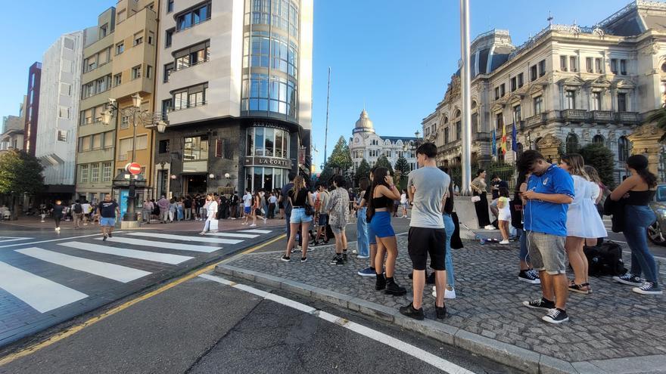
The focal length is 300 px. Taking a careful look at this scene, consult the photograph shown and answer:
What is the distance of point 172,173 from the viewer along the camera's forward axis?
26.7 metres

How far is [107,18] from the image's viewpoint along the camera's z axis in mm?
35531

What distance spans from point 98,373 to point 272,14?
2764 cm

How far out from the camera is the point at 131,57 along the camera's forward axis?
99.9ft

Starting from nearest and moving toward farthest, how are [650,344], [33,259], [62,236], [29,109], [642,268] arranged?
[650,344], [642,268], [33,259], [62,236], [29,109]

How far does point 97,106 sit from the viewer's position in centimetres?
3500

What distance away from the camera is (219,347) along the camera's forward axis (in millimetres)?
2941

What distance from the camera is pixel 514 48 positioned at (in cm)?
5162

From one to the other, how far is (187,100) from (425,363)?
2805 cm

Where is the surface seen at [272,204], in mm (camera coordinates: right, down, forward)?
(-3798, 1085, 18547)

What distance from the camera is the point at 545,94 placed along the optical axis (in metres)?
40.1

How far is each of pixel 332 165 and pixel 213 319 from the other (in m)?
59.9

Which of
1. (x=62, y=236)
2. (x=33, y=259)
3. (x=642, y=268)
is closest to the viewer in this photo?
(x=642, y=268)

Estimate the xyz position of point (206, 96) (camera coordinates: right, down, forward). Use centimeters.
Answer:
(-1021, -736, 2411)

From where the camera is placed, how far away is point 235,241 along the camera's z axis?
948 centimetres

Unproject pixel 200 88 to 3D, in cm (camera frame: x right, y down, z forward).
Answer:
(-1108, -825, 2495)

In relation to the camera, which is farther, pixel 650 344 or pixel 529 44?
pixel 529 44

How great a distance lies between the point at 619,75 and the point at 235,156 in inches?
1955

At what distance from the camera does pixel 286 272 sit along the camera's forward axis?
5.42 metres

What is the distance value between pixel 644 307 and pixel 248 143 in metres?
24.0

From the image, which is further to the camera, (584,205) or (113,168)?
(113,168)

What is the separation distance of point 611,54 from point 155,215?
56254mm

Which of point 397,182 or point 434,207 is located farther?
point 397,182
